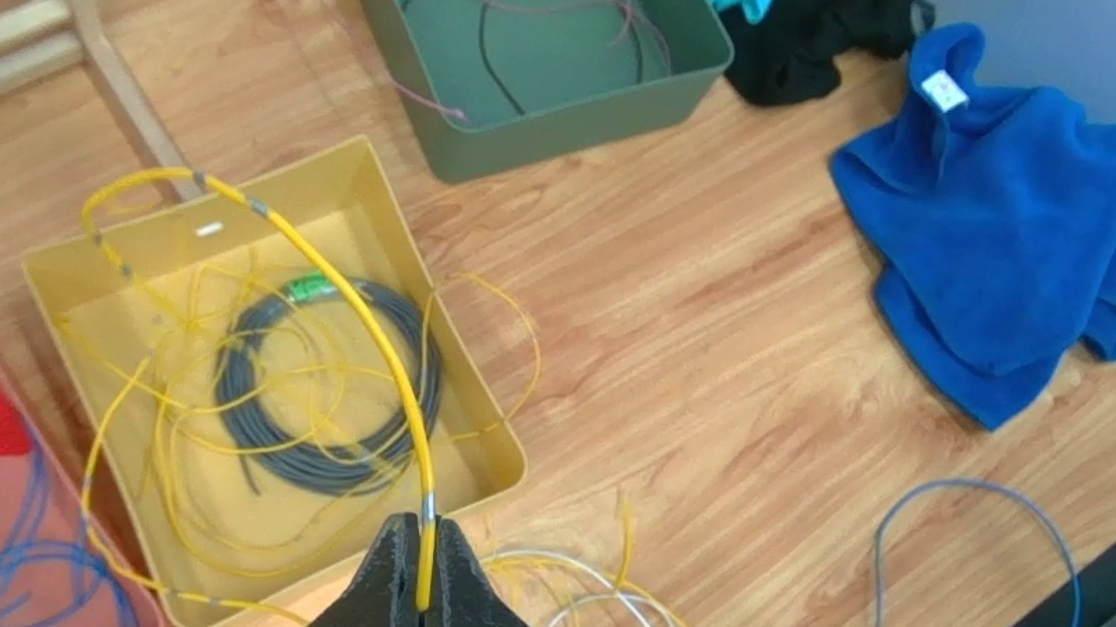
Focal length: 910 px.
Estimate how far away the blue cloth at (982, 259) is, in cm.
53.9
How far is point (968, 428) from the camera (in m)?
0.55
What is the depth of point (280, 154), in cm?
53.2
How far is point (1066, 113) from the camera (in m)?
0.54
